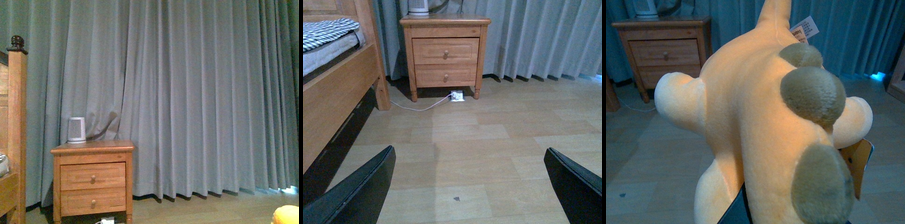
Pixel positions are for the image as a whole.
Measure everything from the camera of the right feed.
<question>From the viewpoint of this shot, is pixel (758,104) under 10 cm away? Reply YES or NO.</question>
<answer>YES</answer>
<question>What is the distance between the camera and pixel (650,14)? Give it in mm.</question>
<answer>1148 mm</answer>
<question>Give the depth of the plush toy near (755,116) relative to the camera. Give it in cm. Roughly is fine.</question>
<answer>7 cm</answer>
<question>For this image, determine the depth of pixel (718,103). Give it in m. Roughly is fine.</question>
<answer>0.11 m</answer>
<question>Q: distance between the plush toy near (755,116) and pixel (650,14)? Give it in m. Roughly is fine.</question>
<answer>1.41 m</answer>
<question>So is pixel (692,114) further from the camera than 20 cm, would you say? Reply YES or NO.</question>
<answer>NO</answer>
